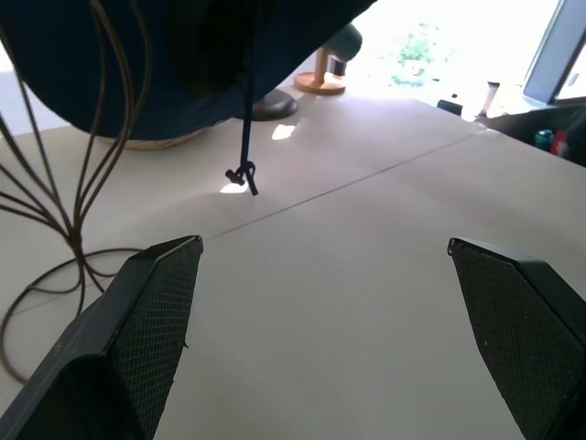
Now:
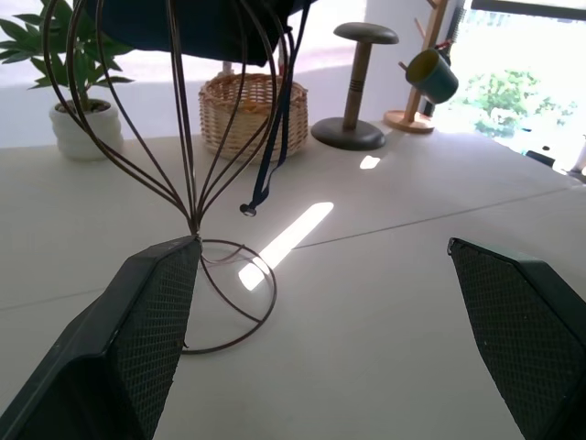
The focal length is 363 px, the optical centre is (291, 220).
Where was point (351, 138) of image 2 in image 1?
[260, 108]
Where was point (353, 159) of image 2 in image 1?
[265, 131]
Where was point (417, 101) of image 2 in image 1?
[324, 61]
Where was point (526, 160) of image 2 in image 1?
[438, 112]
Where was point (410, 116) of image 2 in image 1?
[320, 78]
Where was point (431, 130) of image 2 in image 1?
[343, 90]
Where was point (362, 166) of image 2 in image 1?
[274, 137]
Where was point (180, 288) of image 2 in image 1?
on the gripper
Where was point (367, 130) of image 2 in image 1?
[277, 97]
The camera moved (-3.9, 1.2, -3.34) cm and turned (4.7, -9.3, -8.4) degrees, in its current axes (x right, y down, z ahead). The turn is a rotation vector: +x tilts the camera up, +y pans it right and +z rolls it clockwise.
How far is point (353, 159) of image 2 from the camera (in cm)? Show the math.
In image 1: (265, 131)
Lens distortion: small
Without the rotation = (265, 131) rotated by (-4.7, 9.3, 8.4) degrees = (335, 163)
Disparity in x = 335 - 353 = -18 px
Pixels from centre = 335 - 291 = 44 px
Depth = (focal length · move right - pixels from centre · move ahead) / disparity = (363 · (-3.9) - 44 · (-3.34)) / (-18) = (-1415.7 - (-146.96)) / (-18) = -1268.74 / (-18) = 70.5 cm
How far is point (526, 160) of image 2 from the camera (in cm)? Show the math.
In image 1: (438, 112)
Lens distortion: small
Without the rotation = (438, 112) rotated by (-4.7, 9.3, 8.4) degrees = (522, 164)
Disparity in x = 522 - 526 = -4 px, too small to triangulate
Depth ≈ 78.0 cm
